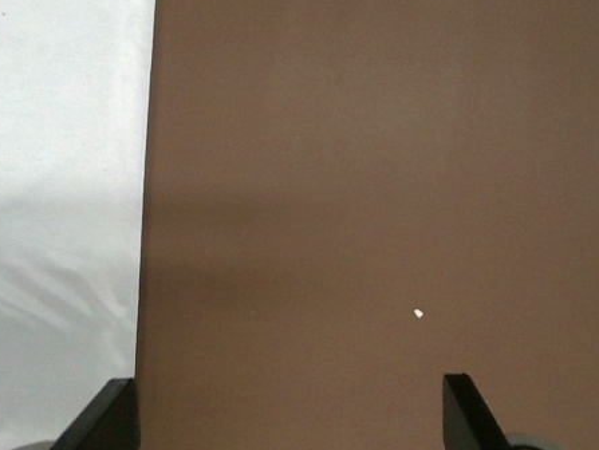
the surface at <227, 135> camera distance: 21.3 inches.
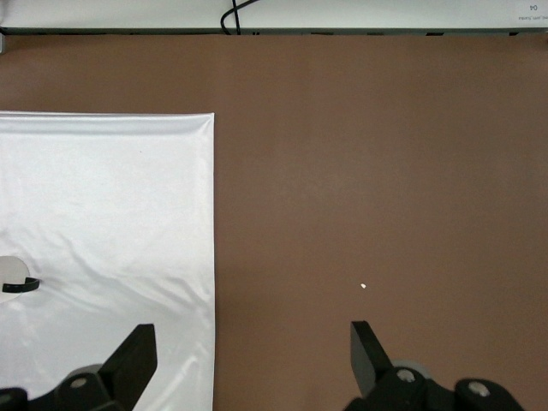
the surface at <397, 221> camera distance: 26.9 inches.
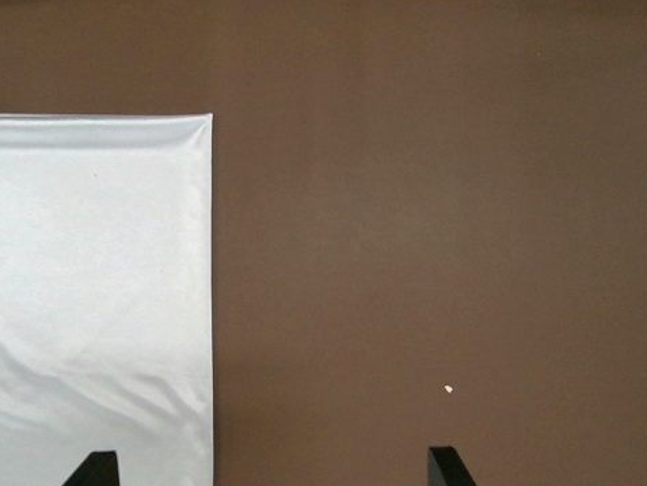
the surface at <438, 49> camera distance: 27.7 inches.
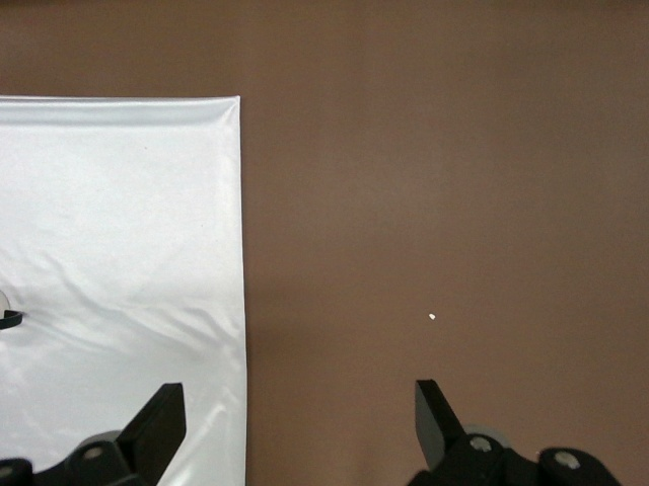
the surface at <596, 201> camera distance: 25.2 inches.
